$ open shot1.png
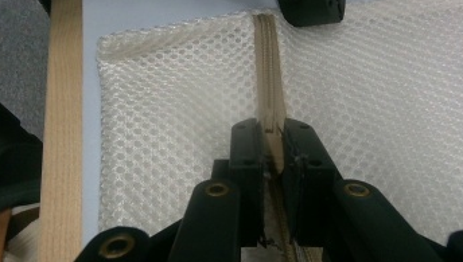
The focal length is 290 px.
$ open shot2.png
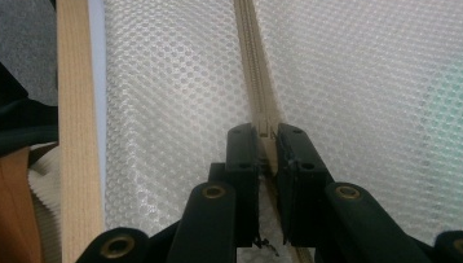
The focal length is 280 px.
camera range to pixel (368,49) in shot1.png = 13.5 cm
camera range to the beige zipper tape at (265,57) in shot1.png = 13.1 cm
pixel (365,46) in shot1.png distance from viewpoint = 13.5 cm
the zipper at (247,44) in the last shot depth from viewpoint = 13.2 cm
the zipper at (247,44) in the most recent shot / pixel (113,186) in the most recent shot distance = 9.0 cm
